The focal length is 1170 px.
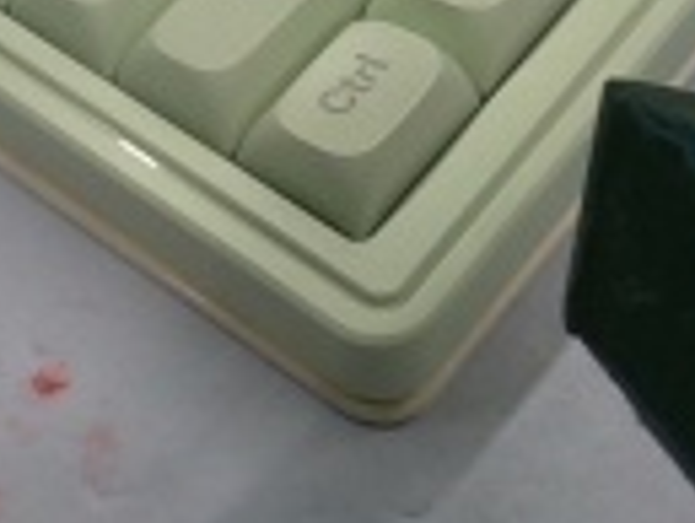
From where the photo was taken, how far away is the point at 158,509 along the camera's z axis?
13.9 centimetres

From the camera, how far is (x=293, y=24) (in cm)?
13.5

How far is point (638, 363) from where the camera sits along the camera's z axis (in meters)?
0.104

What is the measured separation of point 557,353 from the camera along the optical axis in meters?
0.146

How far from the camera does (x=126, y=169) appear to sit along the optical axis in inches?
5.34

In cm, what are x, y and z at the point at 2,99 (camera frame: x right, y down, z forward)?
(-4.3, -2.0, 14.2)

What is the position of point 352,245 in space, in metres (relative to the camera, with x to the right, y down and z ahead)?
(0.000, -0.002, 0.130)

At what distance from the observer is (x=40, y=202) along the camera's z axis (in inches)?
6.30

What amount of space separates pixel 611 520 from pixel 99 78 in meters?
0.077

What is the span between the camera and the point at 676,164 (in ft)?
0.319

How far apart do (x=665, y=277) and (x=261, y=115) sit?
0.051m

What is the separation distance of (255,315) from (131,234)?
0.021 m

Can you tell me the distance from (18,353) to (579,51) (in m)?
0.078

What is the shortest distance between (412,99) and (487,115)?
0.034ft

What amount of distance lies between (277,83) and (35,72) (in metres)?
0.031

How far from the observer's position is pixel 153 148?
135mm

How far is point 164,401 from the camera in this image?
0.477 feet

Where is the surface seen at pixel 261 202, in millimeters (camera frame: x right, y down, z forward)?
(-10, -7, 132)
